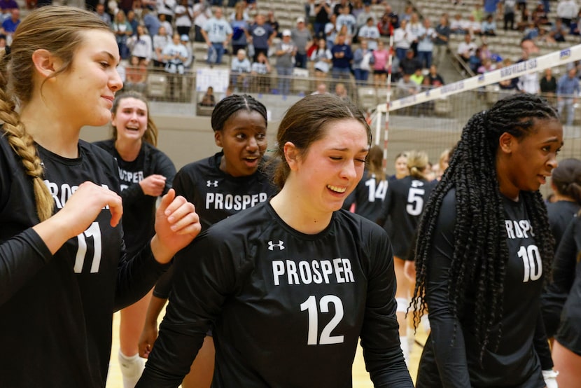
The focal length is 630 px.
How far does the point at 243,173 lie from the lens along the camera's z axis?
3.51 m

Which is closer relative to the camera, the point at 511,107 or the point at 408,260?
the point at 511,107

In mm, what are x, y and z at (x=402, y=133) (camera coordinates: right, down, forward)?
(2348, -1265, 13203)

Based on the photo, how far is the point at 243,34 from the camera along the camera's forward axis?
48.3 ft

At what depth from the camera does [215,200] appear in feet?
11.6

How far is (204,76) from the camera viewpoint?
40.7 feet

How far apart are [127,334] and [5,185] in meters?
2.67

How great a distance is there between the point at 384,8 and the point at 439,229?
17249mm

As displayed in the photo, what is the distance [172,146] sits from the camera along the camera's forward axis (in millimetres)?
12844

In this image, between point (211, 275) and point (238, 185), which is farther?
point (238, 185)

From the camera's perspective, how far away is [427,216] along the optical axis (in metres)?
2.68

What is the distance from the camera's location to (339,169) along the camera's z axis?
198 cm

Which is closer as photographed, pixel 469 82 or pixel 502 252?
pixel 502 252

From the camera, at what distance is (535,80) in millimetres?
14109

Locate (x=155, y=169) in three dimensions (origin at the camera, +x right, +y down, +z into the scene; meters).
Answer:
(-0.97, -0.18, 4.54)

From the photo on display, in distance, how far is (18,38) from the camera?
1.88 m

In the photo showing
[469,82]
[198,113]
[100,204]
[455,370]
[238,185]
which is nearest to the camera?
[100,204]

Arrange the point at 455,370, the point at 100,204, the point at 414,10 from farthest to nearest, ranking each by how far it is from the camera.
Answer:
1. the point at 414,10
2. the point at 455,370
3. the point at 100,204

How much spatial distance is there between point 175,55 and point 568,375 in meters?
11.4

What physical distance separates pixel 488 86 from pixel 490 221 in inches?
484

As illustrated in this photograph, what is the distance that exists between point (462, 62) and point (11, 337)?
1591cm

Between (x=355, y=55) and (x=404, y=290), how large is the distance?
9899 millimetres

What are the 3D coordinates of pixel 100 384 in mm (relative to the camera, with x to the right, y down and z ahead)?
(-584, 584, 1942)
